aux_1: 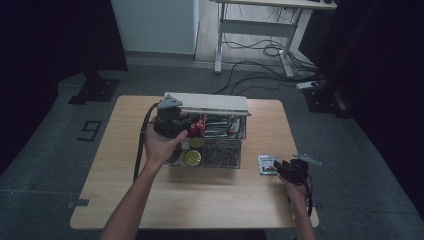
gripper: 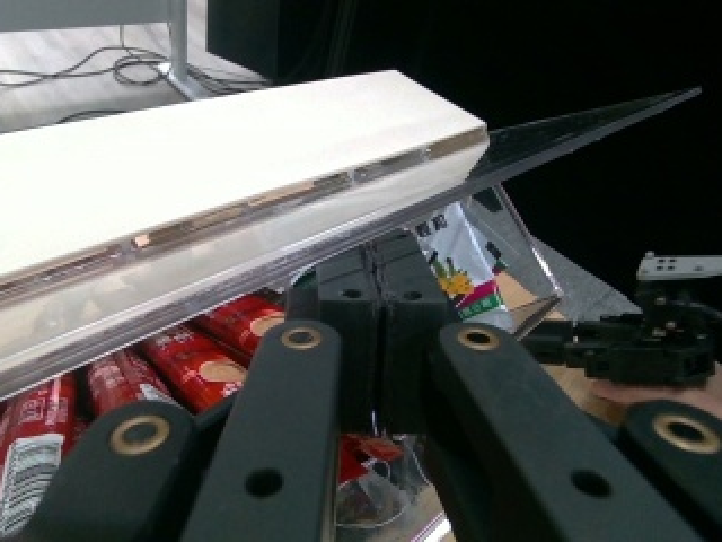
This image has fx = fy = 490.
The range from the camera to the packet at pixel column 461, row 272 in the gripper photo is 23.2 centimeters.
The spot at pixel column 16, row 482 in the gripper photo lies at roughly 10.1 centimeters from the camera.
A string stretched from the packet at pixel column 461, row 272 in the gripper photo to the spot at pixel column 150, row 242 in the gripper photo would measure 14.1 centimeters.
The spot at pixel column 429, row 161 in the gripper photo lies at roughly 22.5 centimeters from the camera.
